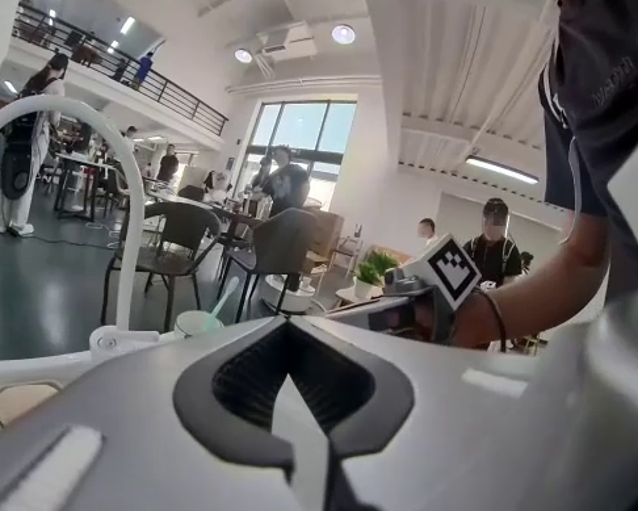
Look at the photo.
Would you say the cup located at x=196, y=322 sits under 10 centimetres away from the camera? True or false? false
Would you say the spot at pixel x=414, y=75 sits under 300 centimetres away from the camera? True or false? true
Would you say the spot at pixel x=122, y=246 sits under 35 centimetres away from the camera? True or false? false
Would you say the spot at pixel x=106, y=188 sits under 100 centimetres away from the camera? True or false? false
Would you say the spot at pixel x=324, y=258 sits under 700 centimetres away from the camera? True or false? true
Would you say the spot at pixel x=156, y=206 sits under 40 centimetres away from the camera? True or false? false
